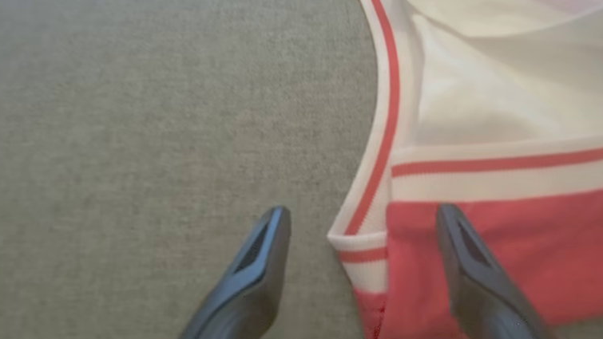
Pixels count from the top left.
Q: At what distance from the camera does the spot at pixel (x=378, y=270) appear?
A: About 11.2 centimeters.
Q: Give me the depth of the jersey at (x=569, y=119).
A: About 11.9 centimeters.
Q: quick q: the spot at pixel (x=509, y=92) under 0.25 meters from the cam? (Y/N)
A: Y.
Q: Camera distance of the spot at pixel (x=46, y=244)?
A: About 13.6 centimeters.
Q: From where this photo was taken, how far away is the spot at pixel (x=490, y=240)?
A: About 10.8 centimeters.
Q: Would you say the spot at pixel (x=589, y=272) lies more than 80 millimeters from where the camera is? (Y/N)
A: Y.
